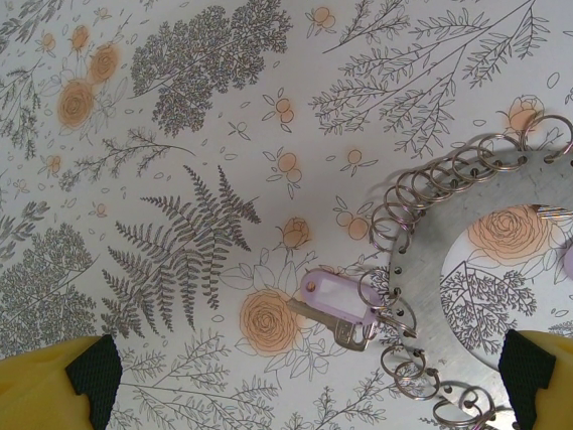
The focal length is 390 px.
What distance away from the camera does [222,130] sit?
267mm

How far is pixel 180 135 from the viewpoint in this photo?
0.918ft

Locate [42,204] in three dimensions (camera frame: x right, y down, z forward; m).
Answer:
(-0.202, -0.008, 0.331)

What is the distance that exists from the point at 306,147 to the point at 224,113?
0.066m

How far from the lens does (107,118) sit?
30.9cm

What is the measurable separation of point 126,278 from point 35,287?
0.319ft

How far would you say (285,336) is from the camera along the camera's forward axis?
9.45 inches

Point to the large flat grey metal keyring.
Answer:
(424, 269)

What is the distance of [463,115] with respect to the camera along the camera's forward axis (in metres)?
0.207

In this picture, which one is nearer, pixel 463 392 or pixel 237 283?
pixel 463 392

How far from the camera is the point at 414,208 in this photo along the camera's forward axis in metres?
0.210

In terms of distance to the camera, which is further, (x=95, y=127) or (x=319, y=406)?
(x=95, y=127)

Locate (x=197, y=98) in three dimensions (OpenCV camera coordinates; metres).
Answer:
(-0.062, -0.082, 0.276)

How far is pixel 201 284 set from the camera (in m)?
0.265

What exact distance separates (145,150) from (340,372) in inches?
8.04

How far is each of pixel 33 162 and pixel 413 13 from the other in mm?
320

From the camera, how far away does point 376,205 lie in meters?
0.223

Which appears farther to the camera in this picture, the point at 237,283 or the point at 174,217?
the point at 174,217
